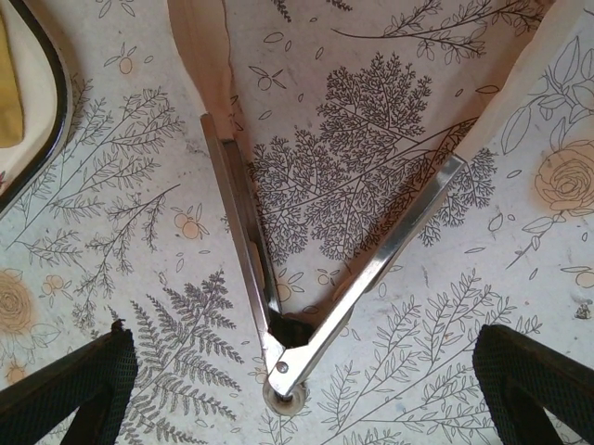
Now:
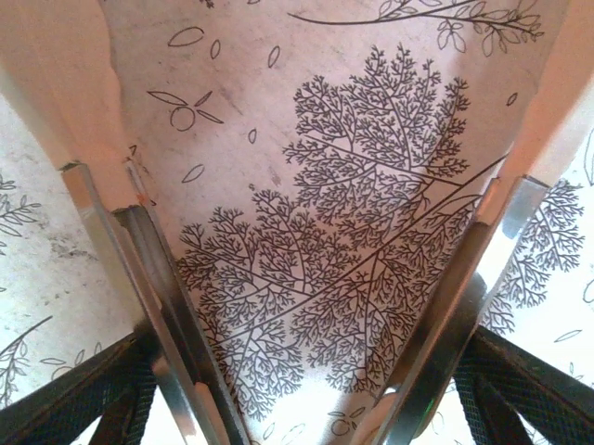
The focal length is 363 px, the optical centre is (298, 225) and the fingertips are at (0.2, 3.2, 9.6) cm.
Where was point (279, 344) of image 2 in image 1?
[296, 222]
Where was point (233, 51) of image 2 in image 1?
[297, 48]
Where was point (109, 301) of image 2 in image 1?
[210, 181]
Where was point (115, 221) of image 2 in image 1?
[221, 145]
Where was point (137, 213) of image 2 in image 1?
[232, 145]
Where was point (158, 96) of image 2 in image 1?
[253, 69]
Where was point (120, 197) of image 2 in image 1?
[225, 133]
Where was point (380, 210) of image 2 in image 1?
[367, 151]
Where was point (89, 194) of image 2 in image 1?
[211, 130]
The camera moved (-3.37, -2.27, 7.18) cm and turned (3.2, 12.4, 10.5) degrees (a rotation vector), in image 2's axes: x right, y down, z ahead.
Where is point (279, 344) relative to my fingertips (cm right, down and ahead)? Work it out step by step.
Match in image 1: (296, 222)
Lens distortion: small
Corrected for the turn = (296, 222) rotated by (-3.2, -12.4, -10.5) degrees = (218, 250)
Parallax in y = 250 - 344 = -94 px
Pixels from centre = 250 - 225 = 25 px
Depth = (focal length · move down - pixels from centre · move ahead) / parallax = (363 · (-2.27) - 25 · 7.18) / (-94) = (-824.01 - 179.5) / (-94) = -1003.51 / (-94) = 10.7 cm
Right of the camera = (x - centre x) · depth / focal length = (279 - 298) · 10.7 / 363 = -0.6 cm
Down from the camera = (y - centre y) · depth / focal length = (344 - 225) · 10.7 / 363 = 3.5 cm
Offset = (right, down, depth) - fingertips = (-0.6, 3.5, 10.7) - (0.2, 3.2, 9.6) = (-0.8, 0.3, 1.1) cm
Between the fingers? maybe
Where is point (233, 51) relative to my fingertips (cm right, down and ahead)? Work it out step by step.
Match in image 1: (297, 48)
Lens distortion: small
Corrected for the turn = (297, 48) rotated by (-3.2, -12.4, -10.5) degrees = (187, 77)
Parallax in x = 187 - 233 = -46 px
Pixels from centre = 187 - 298 = -111 px
Depth = (focal length · move right - pixels from centre · move ahead) / parallax = (363 · (-3.37) - (-111) · 7.18) / (-46) = (-1223.31 - (-796.98)) / (-46) = -426.33 / (-46) = 9.3 cm
Right of the camera = (x - centre x) · depth / focal length = (233 - 298) · 9.3 / 363 = -1.7 cm
Down from the camera = (y - centre y) · depth / focal length = (51 - 225) · 9.3 / 363 = -4.5 cm
Offset = (right, down, depth) - fingertips = (-1.7, -4.5, 9.3) - (0.2, 3.2, 9.6) = (-1.9, -7.7, -0.3) cm
Between the fingers? no
